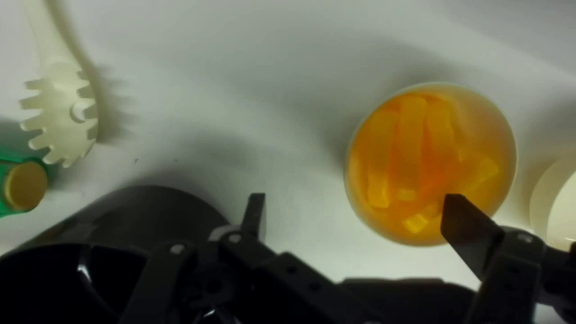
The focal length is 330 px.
distance from camera to the cream pasta server at x=63, y=108?

The depth at the cream pasta server at x=63, y=108 is 17.9 centimeters.

What's the z-distance of pixel x=67, y=182 from the camera?

In camera coordinates, pixel x=67, y=182 has a depth of 19.8 centimeters.

How much distance separates the camera from pixel x=505, y=99?

As far as I can tell, pixel x=505, y=99 is 18.3 centimeters from the camera.

I'd like the distance from the camera to the green bottle at x=22, y=184.

Along the camera's viewing axis, the green bottle at x=22, y=184 is 17.2 centimeters out.

What's the depth of pixel x=19, y=154 in this frame?

Pixel x=19, y=154 is at a depth of 17.5 centimeters.

Tell me the distance from the viewpoint to the black rounded vessel at x=171, y=207.

The estimated depth of the black rounded vessel at x=171, y=207 from the camera is 17.1 centimeters.

10 centimeters: is pixel x=483, y=87 farther than that from the camera?

yep

Tell me the distance from the camera to pixel x=458, y=28.

Along the camera's viewing axis, pixel x=458, y=28 is 17.5 centimeters out.

